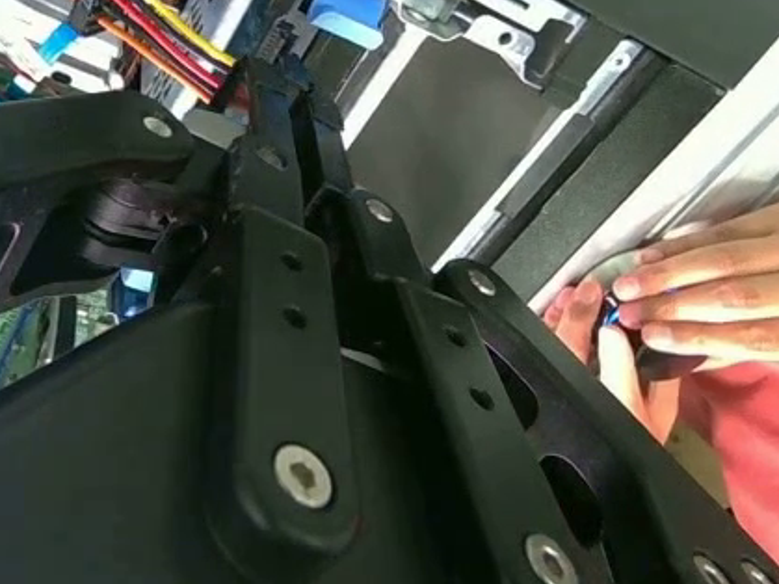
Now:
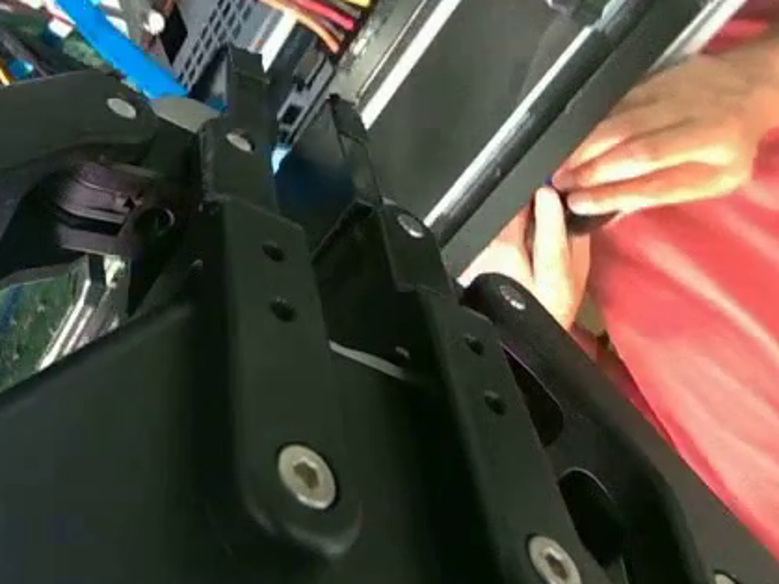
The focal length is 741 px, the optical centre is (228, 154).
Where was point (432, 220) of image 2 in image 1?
hidden
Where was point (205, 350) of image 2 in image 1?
on the gripper
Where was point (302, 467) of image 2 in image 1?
on the gripper
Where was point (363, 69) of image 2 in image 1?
hidden
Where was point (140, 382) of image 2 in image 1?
on the gripper
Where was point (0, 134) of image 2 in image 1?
on the gripper
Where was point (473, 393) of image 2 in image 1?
on the gripper
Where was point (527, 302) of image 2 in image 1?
on the gripper
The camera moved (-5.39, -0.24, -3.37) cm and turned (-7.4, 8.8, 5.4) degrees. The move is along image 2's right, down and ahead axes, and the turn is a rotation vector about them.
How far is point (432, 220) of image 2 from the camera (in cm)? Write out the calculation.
Same point in image 1: hidden, so can't triangulate
Depth by eye ≈ 24.9 cm
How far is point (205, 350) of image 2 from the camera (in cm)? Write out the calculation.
Same point in image 1: it moves with the camera, so can't triangulate
Depth by eye ≈ 7.8 cm
